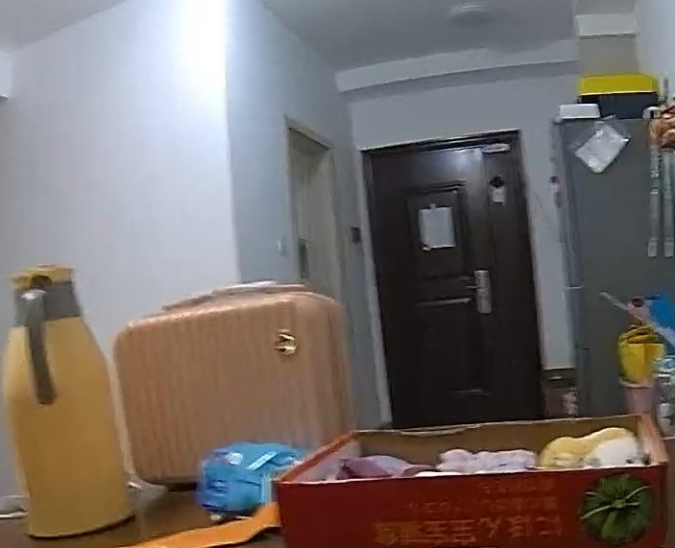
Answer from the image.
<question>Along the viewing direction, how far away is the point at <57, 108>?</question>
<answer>Close to 3516mm.</answer>
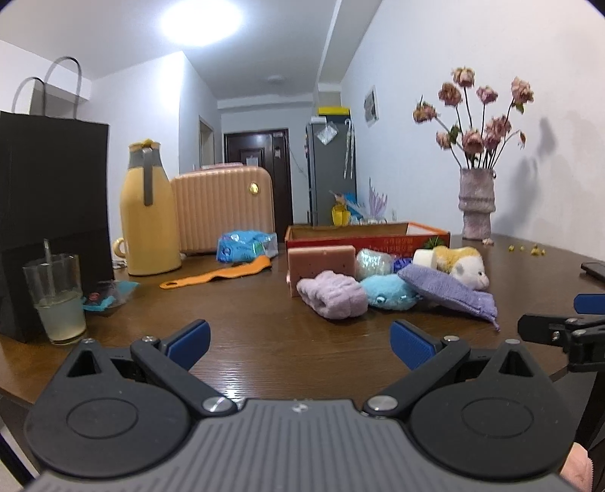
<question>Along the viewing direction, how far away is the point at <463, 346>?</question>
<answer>Close to 84mm.</answer>
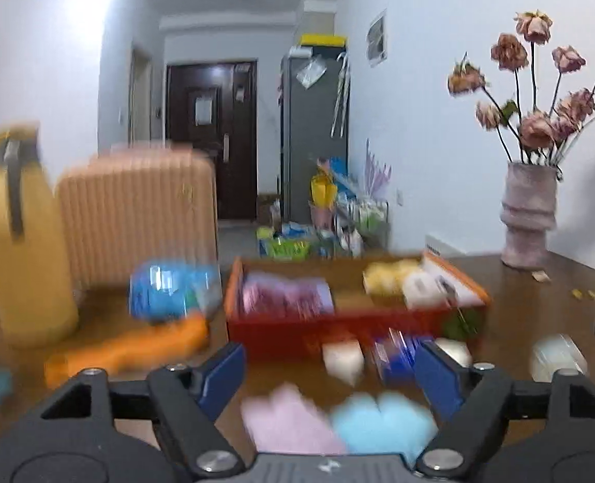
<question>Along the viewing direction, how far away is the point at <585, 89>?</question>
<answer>Close to 597mm.</answer>
